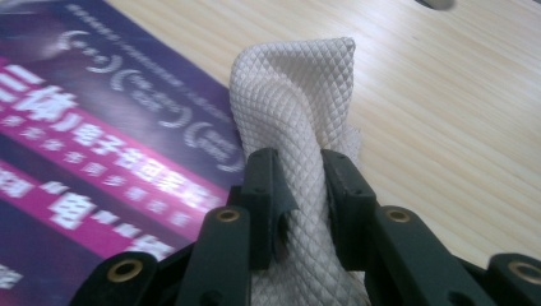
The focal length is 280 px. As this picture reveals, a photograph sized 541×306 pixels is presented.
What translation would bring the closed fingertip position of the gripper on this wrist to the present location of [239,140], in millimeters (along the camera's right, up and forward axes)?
(-22, 12, 8)

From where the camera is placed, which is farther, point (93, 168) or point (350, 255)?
point (93, 168)

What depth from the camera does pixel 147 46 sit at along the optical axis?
13.7cm

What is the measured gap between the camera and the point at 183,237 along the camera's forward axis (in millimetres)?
100

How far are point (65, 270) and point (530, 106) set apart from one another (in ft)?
0.888

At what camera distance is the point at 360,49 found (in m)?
0.184

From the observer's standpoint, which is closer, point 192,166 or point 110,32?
point 192,166

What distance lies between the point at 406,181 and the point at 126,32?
0.160 metres

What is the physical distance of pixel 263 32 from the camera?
174 millimetres

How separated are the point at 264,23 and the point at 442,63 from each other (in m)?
0.126

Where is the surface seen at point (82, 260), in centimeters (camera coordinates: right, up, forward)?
(-6.2, -3.6, 9.1)

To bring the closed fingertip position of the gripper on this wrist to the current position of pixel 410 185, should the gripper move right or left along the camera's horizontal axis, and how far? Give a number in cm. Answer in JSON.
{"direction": "right", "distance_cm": 6.2}

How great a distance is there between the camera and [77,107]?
116 mm

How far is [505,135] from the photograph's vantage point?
0.553 ft

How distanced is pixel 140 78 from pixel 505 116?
0.714 ft

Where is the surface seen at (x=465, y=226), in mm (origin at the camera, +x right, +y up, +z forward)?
(95, -36, 134)

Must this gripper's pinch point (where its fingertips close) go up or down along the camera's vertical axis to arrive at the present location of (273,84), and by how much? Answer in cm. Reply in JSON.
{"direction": "up", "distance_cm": 3.1}

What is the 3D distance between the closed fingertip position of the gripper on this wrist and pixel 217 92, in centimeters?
5.3

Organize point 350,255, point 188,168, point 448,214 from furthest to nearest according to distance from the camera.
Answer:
1. point 448,214
2. point 188,168
3. point 350,255

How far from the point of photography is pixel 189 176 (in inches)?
4.38

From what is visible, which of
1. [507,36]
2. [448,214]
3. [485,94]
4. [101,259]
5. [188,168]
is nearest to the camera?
[101,259]

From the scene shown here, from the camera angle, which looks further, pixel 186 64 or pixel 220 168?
pixel 186 64

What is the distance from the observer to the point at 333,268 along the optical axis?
0.071 m

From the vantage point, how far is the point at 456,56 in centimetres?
20.0

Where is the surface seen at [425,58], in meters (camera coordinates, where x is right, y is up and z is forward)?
(0.108, 0.066, 0.192)

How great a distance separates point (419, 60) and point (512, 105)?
6.8 cm

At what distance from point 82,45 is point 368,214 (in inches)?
5.68
